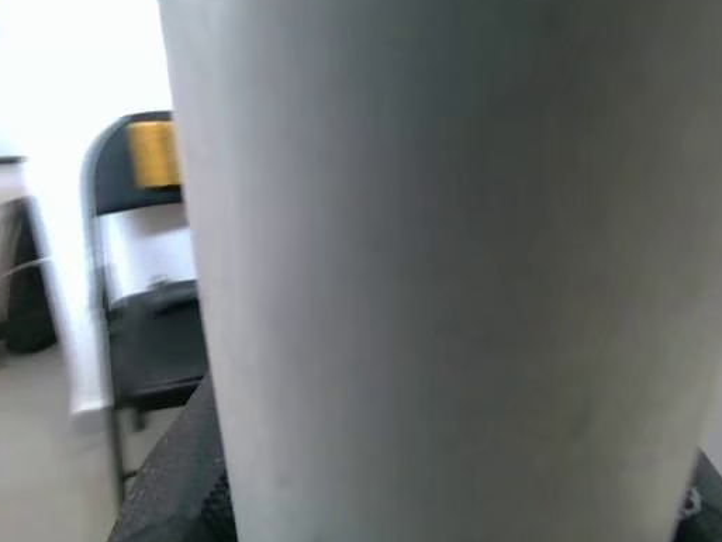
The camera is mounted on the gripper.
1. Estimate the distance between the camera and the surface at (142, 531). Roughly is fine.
About 6 centimeters
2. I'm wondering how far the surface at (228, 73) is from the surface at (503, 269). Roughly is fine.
About 3 centimeters
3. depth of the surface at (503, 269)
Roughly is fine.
About 5 centimeters
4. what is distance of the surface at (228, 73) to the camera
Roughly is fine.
About 5 centimeters
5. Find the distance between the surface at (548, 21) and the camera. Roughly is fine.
About 4 centimeters
